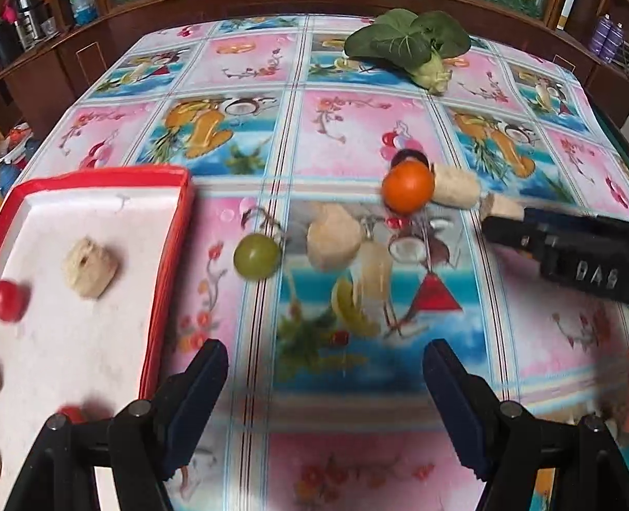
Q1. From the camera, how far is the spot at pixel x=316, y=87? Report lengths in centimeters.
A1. 29.2 centimeters

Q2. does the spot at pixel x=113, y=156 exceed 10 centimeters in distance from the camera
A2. yes

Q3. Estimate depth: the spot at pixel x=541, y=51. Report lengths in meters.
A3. 0.849 meters

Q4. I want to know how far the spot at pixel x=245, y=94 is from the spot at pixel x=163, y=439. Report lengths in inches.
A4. 12.0 inches

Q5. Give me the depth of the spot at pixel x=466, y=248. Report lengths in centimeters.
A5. 19.4 centimeters

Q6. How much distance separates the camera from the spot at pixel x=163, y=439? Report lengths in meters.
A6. 0.063 meters

